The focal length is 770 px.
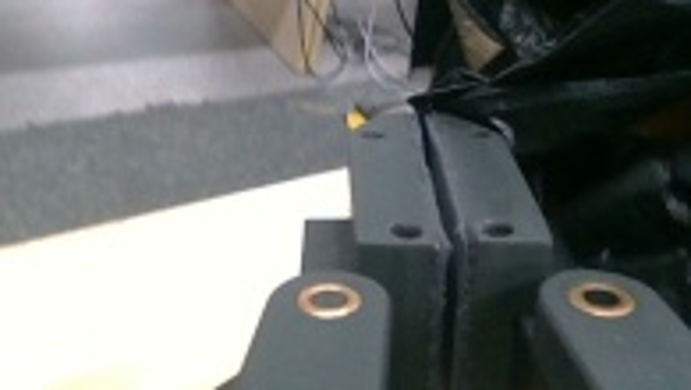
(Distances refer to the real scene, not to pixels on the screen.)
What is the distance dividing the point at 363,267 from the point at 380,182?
0.01 m

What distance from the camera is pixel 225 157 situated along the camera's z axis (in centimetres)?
151.8

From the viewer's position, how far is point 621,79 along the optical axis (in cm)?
11.0

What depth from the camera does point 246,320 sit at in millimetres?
419

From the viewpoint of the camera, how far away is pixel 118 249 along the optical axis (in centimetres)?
44.2

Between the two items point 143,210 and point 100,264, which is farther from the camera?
point 143,210

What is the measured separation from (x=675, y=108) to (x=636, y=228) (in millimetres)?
19

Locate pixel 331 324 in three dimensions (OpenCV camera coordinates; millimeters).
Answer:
(-1, 11, 70)

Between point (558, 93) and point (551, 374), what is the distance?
5.5 centimetres

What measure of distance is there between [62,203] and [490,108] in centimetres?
131.6

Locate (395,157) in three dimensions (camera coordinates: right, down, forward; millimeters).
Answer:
(7, -5, 103)

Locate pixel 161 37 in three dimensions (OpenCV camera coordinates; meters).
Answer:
(-0.447, -0.384, 1.840)

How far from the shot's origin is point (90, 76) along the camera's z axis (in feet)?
5.40

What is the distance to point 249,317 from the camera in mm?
423

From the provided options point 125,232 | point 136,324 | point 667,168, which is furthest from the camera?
point 125,232

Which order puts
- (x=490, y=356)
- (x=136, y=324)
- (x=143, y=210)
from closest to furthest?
(x=490, y=356) → (x=136, y=324) → (x=143, y=210)

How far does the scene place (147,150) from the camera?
1.49 metres

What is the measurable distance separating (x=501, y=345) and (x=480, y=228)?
13mm

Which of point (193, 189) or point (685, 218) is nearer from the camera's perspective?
point (685, 218)

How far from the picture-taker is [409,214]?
88 mm

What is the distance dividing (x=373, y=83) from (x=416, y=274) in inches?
70.76

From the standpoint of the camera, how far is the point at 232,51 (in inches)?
72.67
